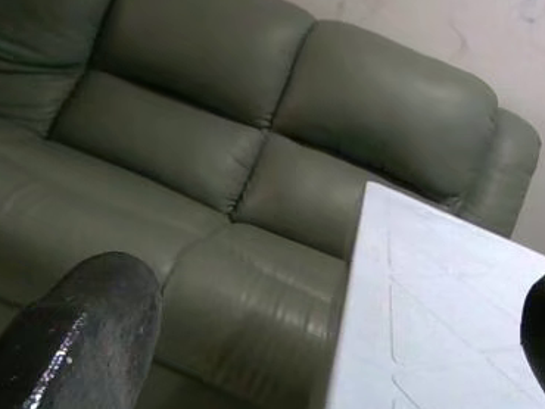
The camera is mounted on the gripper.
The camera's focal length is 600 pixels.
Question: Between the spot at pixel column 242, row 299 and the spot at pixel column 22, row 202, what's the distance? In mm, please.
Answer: About 410 mm.

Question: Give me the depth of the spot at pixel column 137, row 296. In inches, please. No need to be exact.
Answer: Close to 4 in.

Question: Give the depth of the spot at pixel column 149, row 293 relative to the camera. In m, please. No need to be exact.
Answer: 0.10 m, roughly.

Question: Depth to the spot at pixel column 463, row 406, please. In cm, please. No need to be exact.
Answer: Approximately 33 cm.

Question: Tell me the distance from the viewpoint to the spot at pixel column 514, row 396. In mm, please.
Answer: It's 363 mm away.

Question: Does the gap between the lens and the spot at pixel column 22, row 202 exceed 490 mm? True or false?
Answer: True.

